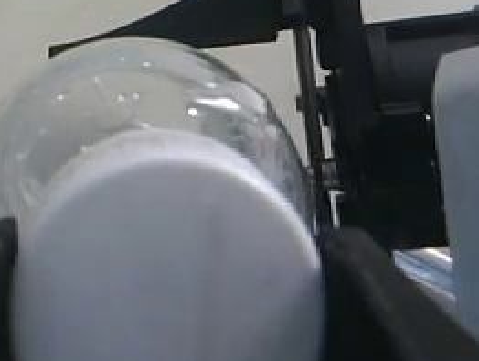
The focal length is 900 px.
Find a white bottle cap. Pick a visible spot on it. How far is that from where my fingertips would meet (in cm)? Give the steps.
Where the fingertips would meet: pixel (176, 292), depth ~ 12.0 cm
White bottle cap: pixel (170, 279), depth ~ 10.1 cm
Forward = object depth - fingertip depth = 10.1 - 12.0 = -1.9 cm
Right of the fingertips ~ -0.1 cm
Down from the fingertips ~ -0.6 cm
Straight-line distance = sqrt(forward**2 + right**2 + down**2) = sqrt((-1.9)**2 + (-0.1)**2 + (-0.6)**2) = 2.0 cm
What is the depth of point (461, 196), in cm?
17.9
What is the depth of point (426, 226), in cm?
23.3
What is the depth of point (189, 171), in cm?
10.1
